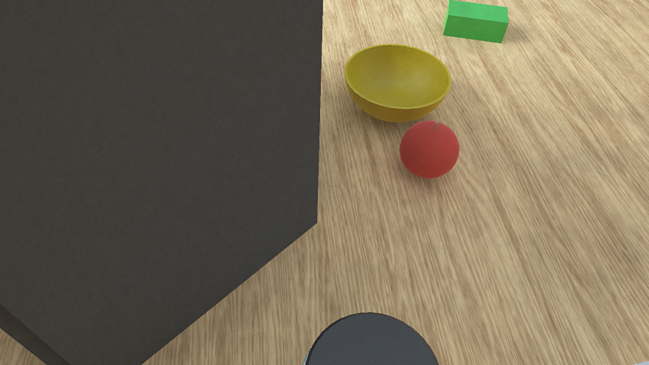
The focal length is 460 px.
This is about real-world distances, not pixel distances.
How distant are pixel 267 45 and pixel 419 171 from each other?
0.851 ft

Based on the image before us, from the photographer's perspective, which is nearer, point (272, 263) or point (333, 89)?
point (272, 263)

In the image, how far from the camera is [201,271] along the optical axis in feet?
1.16

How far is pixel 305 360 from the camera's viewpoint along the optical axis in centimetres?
28.0

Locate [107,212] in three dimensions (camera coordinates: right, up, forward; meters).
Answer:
(-0.119, -0.017, 0.250)

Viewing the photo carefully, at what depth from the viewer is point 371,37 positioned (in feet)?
2.25

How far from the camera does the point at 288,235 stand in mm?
430

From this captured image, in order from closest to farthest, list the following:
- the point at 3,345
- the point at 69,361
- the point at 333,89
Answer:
the point at 69,361 → the point at 3,345 → the point at 333,89

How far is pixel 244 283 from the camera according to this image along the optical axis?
41.6 cm

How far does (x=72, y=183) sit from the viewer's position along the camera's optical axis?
22.3 centimetres

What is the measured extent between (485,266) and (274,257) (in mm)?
202

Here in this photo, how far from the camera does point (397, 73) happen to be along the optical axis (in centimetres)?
60.3

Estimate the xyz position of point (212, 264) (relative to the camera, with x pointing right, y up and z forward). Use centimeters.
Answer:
(-8.9, -6.5, 36.0)

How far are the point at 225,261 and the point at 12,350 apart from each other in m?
0.19

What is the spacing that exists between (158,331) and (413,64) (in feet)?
1.43

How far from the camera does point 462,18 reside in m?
0.67

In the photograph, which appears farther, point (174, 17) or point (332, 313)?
point (332, 313)
